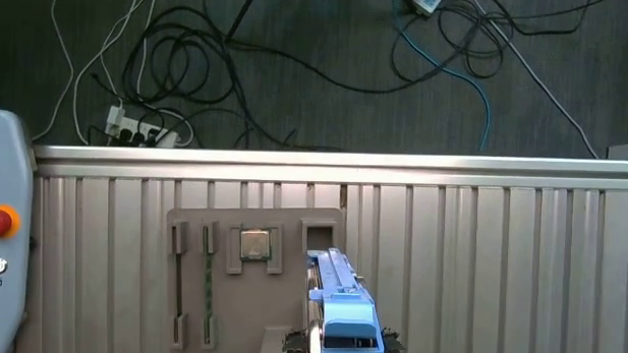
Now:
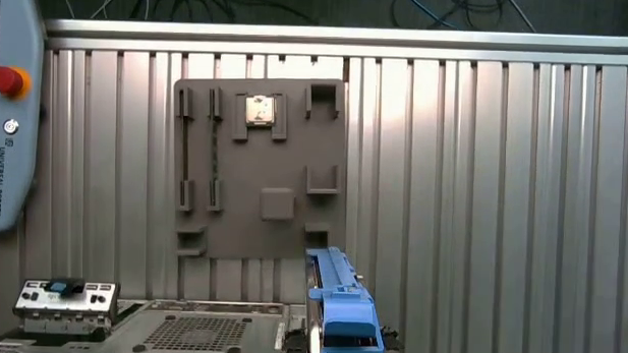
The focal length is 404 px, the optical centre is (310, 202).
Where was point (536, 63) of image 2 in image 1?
[539, 188]
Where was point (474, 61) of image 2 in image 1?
[475, 186]
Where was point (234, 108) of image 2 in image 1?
[229, 241]
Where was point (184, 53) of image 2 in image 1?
[177, 179]
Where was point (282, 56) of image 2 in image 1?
[278, 182]
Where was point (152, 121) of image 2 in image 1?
[144, 250]
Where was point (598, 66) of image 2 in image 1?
[601, 190]
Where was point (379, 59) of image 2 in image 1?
[377, 185]
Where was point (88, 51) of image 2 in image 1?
[79, 178]
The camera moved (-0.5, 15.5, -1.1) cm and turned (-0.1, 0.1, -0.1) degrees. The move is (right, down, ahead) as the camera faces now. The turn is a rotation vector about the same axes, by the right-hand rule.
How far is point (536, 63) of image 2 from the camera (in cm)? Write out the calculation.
Same point in image 1: (539, 188)
Lens distortion: small
With the camera's turn undone = (539, 188) rotated by (0.1, -0.1, 0.1) degrees = (538, 188)
Shift in y = 188 − 63 = 125 px
Pixels from centre = 188 − 202 = -14 px
Depth = (focal length × move down − pixels from centre × move ahead) / shift = (404 × 15.5 − (-14) × (-1.1)) / 125 = (6262 − 15.4) / 125 = 6246.6 / 125 = 50.0 cm
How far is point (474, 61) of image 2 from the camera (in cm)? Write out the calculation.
Same point in image 1: (475, 186)
Lens distortion: small
With the camera's turn undone = (475, 186) rotated by (0.1, -0.1, 0.1) degrees = (474, 186)
Shift in y = 186 − 61 = 125 px
Pixels from centre = 186 − 202 = -16 px
Depth = (focal length × move down − pixels from centre × move ahead) / shift = (404 × 15.5 − (-16) × (-1.1)) / 125 = (6262 − 17.6) / 125 = 6244.4 / 125 = 50.0 cm
